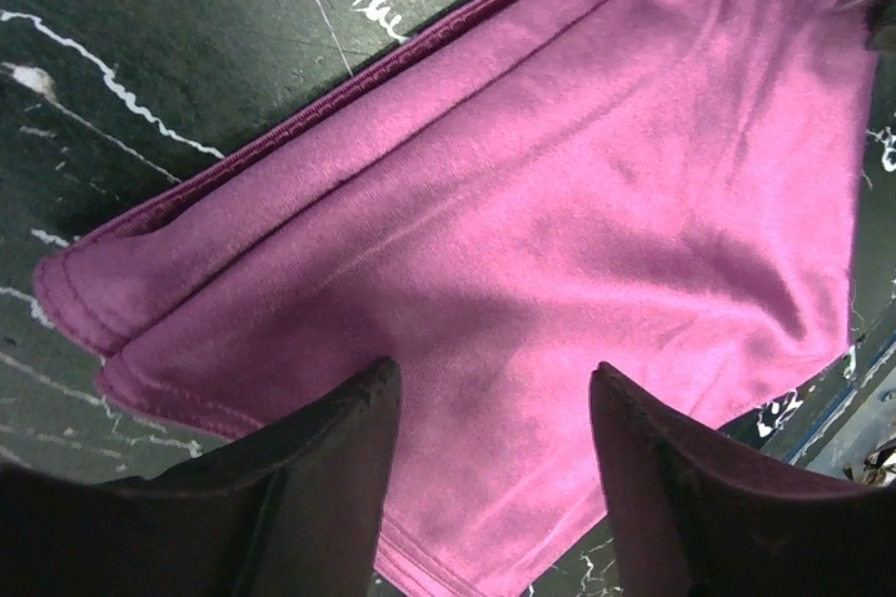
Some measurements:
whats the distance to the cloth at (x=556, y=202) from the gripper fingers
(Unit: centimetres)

5 centimetres

